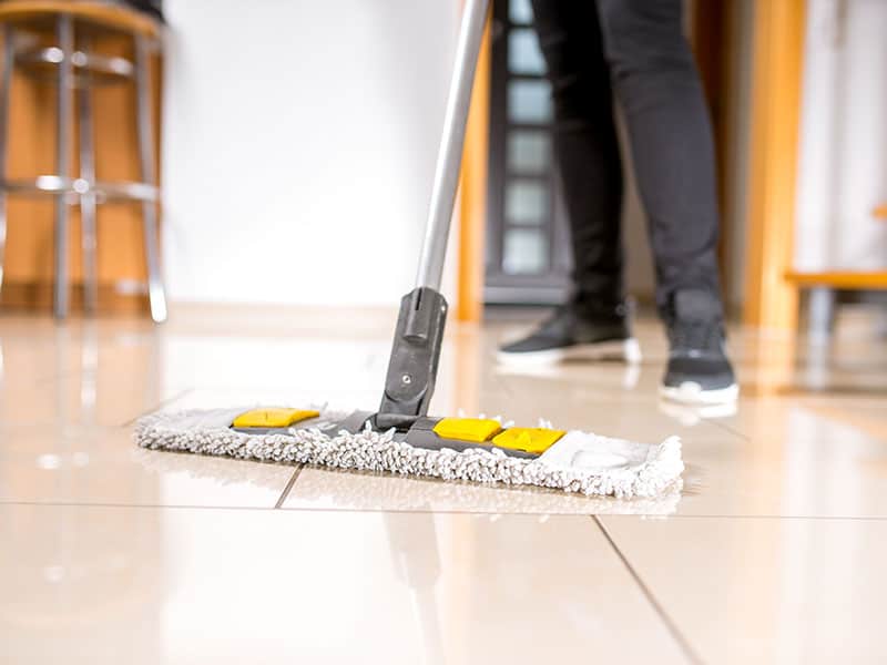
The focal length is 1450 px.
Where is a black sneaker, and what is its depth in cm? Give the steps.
Location: (577, 337)
Endpoints: (499, 349), (630, 329)
Span in pixels = √((630 − 499)² + (349 − 329)²) = 133 px
Real span ≈ 20.4 cm
Depth = focal length × real span / span in pixels = 1450 × 20.4 / 133 = 222.4 cm
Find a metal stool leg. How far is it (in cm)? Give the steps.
Location: (62, 163)
Endpoints: (60, 316), (64, 14)
Span in pixels = √((64 − 60)² + (316 − 14)²) = 302 px
Real span ≈ 66.0 cm
Depth = focal length × real span / span in pixels = 1450 × 66.0 / 302 = 316.9 cm
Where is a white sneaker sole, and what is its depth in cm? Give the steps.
Location: (577, 354)
Endpoints: (497, 359), (640, 348)
Span in pixels = √((640 − 497)² + (359 − 348)²) = 143 px
Real span ≈ 23.0 cm
Depth = focal length × real span / span in pixels = 1450 × 23.0 / 143 = 233.2 cm
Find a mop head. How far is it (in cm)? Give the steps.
Location: (424, 462)
Endpoints: (135, 431), (681, 471)
Span in pixels = √((681 − 135)² + (471 − 431)²) = 547 px
Real span ≈ 49.7 cm
Depth = focal length × real span / span in pixels = 1450 × 49.7 / 547 = 131.7 cm
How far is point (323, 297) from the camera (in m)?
3.339
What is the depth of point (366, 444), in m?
1.325
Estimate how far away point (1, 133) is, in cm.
331.5
